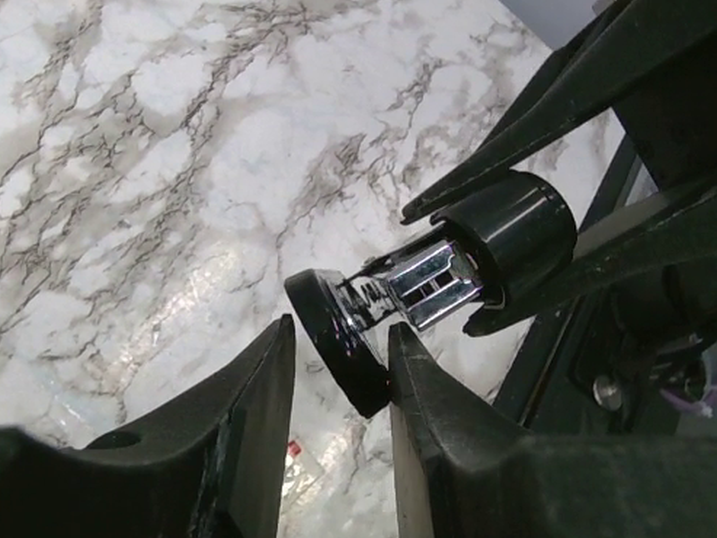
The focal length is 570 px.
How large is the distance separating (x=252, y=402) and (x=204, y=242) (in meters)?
0.299

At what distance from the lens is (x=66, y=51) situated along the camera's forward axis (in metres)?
0.386

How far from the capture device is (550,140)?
5.22 inches

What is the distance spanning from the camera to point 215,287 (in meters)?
0.368

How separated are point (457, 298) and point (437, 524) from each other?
7.8 cm

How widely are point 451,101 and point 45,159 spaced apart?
0.348 m

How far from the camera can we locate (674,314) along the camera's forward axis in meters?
0.450

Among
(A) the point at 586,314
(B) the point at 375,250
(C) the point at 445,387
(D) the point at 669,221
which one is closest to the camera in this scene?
(C) the point at 445,387

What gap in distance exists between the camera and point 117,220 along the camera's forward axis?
357 millimetres

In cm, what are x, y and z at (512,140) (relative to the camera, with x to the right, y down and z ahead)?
(3.6, -3.0, 13.4)

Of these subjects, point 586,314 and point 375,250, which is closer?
point 375,250

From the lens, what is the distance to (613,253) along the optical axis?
13.0 centimetres

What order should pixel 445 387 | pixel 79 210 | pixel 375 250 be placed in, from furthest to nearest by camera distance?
pixel 375 250 > pixel 79 210 > pixel 445 387

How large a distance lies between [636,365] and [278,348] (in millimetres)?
452

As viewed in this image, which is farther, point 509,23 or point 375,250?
point 509,23

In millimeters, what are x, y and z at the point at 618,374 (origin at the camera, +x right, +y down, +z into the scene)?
(220, 89, 478)

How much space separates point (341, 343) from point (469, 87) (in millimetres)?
483

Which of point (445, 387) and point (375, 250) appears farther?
point (375, 250)

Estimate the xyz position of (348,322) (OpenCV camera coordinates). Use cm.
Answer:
(-0.2, 1.2, 12.6)

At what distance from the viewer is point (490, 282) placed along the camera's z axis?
0.132 metres

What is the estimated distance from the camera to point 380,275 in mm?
131

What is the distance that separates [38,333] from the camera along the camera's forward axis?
31.4cm

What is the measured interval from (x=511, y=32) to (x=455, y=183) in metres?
0.554
